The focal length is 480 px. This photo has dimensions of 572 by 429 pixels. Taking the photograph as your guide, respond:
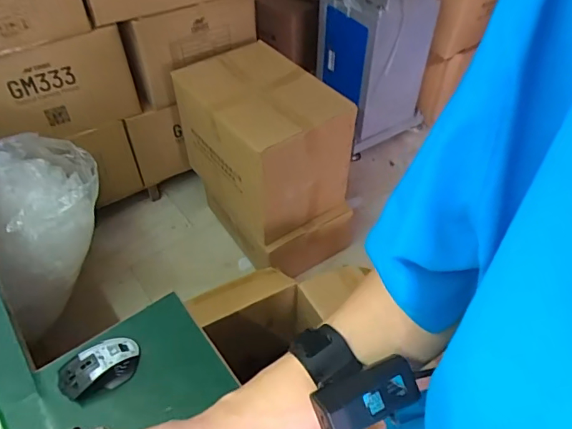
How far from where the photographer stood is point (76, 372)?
697 mm

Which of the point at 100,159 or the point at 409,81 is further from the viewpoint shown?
the point at 409,81

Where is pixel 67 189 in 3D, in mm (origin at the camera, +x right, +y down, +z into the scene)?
(-598, -69, 1298)

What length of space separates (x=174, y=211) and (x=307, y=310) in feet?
2.90

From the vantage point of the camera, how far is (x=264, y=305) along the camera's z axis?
1205mm

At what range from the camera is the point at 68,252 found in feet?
4.23

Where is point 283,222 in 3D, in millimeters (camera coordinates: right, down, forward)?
(-8, 25, 1508)

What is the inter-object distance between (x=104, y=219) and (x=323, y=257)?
841mm

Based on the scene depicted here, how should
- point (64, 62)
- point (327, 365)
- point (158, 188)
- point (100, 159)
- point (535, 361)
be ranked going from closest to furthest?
point (535, 361) → point (327, 365) → point (64, 62) → point (100, 159) → point (158, 188)

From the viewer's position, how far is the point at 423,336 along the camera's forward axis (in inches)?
13.71

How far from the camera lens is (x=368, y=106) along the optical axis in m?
2.00

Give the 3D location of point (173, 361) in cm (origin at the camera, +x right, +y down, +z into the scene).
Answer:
(-17.4, 22.7, 73.3)

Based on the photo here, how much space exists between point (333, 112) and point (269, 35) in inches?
49.27

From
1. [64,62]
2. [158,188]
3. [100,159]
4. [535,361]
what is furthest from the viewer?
[158,188]

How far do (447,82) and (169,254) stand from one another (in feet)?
4.56

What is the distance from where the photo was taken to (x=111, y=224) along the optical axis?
1813 mm

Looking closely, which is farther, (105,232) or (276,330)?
(105,232)

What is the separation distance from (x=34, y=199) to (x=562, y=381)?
4.014 feet

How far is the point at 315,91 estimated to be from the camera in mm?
1453

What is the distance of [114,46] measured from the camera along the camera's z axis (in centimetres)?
144.2

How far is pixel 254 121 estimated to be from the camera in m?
1.30

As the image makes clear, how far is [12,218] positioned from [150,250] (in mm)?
716

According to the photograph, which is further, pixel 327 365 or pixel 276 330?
pixel 276 330
